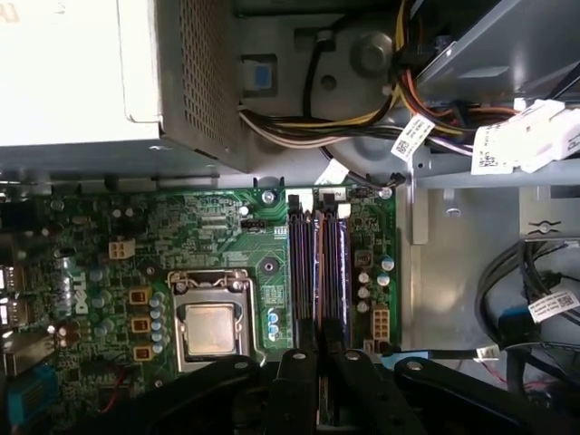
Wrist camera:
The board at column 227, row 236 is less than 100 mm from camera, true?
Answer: no
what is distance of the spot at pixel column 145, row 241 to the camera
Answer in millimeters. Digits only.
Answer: 224
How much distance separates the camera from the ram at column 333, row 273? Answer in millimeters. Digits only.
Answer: 207
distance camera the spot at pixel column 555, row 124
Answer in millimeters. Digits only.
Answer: 102
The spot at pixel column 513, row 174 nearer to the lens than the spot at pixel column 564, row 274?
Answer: yes
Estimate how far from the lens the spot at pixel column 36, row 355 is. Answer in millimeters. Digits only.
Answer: 225
